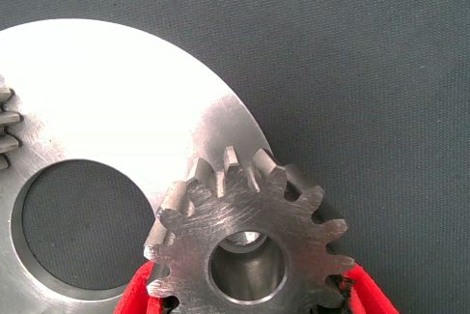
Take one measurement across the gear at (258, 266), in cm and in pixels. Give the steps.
Physical size ≈ 3.8 cm
Opposite edges: (166, 196), (313, 308)
Size in pixels = √((313 − 166)² + (308 − 196)²) = 185 px
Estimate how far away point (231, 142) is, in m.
0.115
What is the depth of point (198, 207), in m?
0.071
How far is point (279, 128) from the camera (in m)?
0.122
